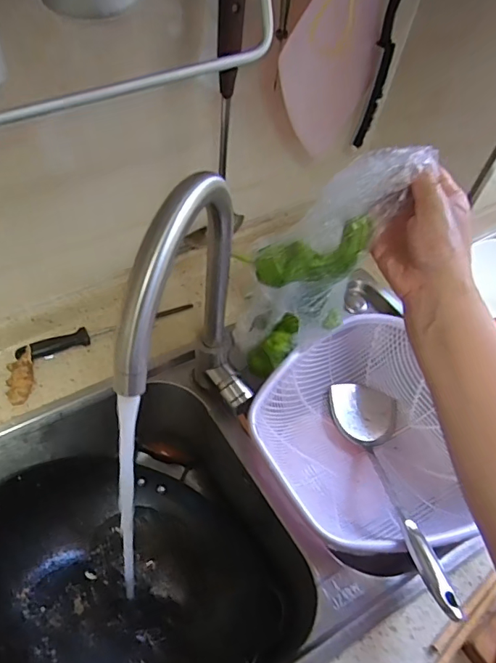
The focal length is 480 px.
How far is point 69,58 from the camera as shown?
1.529 ft

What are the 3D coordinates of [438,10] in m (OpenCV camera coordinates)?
(0.245, -0.415, 0.699)

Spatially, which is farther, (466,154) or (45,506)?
(466,154)

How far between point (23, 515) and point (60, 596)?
0.363ft

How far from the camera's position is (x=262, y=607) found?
0.555 metres

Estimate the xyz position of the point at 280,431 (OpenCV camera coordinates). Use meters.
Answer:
(0.042, 0.134, 0.629)

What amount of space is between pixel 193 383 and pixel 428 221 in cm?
34.7

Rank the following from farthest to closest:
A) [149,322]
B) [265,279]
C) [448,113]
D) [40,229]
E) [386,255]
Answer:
[448,113] → [40,229] → [265,279] → [386,255] → [149,322]

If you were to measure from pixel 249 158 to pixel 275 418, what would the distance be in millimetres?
348

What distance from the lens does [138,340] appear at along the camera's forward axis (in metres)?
0.300

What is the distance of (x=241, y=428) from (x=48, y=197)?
351mm

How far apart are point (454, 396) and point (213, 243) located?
0.774 feet

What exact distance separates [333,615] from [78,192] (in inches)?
21.02

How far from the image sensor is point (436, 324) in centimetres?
37.9

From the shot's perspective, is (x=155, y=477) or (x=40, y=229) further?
(x=155, y=477)

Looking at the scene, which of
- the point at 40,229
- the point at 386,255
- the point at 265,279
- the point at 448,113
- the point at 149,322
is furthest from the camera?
the point at 448,113

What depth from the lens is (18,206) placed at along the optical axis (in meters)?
0.524

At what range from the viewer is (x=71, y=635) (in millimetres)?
507

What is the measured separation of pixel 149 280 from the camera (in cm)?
29.2

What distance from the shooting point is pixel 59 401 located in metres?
0.581

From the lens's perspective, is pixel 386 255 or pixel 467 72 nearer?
pixel 386 255

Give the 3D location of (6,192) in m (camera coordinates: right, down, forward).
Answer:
(-0.258, -0.147, 0.505)

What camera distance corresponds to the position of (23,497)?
22.07 inches
